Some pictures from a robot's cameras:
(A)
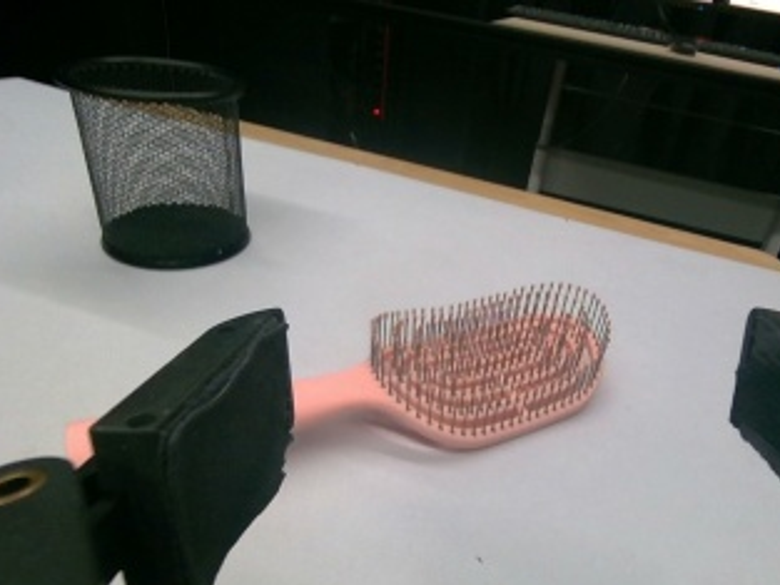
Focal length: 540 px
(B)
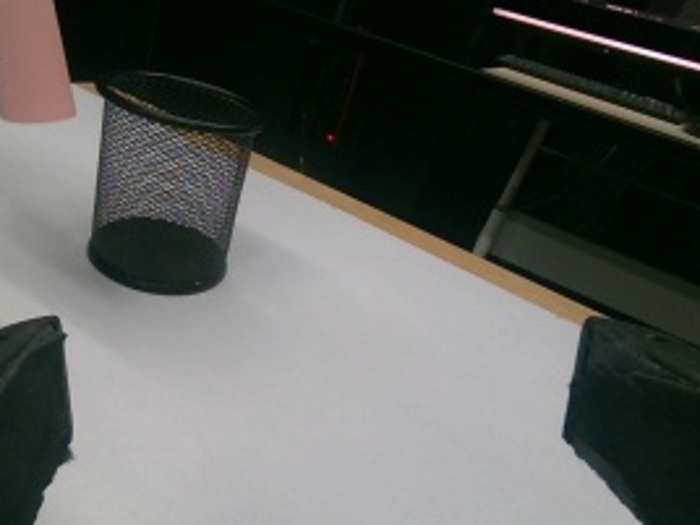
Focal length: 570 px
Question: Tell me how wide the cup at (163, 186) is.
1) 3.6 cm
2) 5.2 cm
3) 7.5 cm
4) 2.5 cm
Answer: 3

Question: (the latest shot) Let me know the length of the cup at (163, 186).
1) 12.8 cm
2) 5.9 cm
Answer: 1

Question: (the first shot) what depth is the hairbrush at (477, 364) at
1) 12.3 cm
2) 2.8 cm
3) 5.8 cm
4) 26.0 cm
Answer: 4

